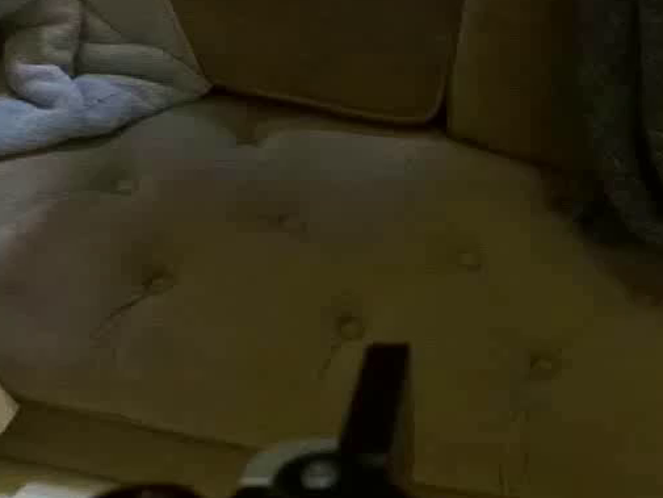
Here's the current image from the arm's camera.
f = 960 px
From where the picture was taken, the spot at pixel (x=198, y=130) is about 96.8 centimetres away.
The picture puts the spot at pixel (x=141, y=396) at a depth of 77.2 centimetres.
The distance separating the spot at pixel (x=289, y=214) and the spot at pixel (x=260, y=95) is roughly 16.9 centimetres.
Looking through the camera, the spot at pixel (x=25, y=221) is about 86.1 centimetres away.
